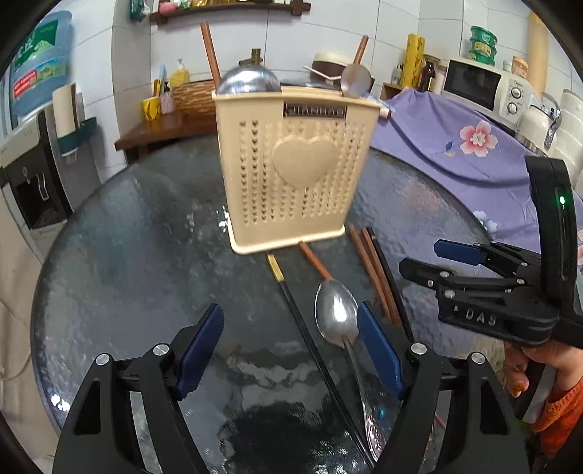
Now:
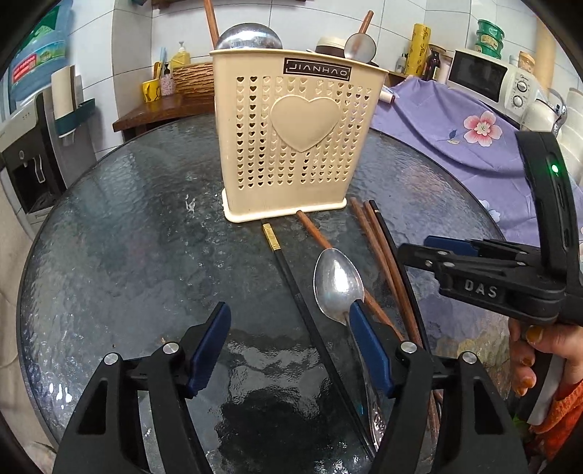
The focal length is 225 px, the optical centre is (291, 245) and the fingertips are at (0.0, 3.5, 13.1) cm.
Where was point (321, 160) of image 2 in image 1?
[319, 194]
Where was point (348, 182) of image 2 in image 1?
[346, 211]
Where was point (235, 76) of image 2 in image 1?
[238, 121]
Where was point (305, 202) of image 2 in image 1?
[305, 232]
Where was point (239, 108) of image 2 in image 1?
[242, 151]
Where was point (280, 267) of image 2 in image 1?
[284, 296]
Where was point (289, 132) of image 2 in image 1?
[289, 172]
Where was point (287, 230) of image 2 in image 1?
[290, 260]
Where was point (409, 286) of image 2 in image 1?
[403, 310]
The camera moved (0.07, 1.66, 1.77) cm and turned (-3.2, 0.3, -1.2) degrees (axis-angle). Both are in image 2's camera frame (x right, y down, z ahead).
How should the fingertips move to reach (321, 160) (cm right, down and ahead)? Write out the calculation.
Same point in image 1: (319, 194)
Lens distortion: too large to triangulate
Depth by eye ≈ 19.0 cm
Right of the camera ≈ 2.7 cm
Down from the camera ≈ -7.6 cm
Offset = (right, down, depth) − fingertips = (2.7, -7.6, 19.0) − (0.0, 3.5, 13.1) = (2.7, -11.1, 5.9) cm
Between the fingers? no
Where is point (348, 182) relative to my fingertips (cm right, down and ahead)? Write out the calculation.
Same point in image 1: (346, 211)
Lens distortion: too large to triangulate
Depth by eye ≈ 22.2 cm
Right of the camera ≈ 5.9 cm
Down from the camera ≈ -6.5 cm
Offset = (right, down, depth) − fingertips = (5.9, -6.5, 22.2) − (0.0, 3.5, 13.1) = (5.9, -10.0, 9.1) cm
Between the fingers? no
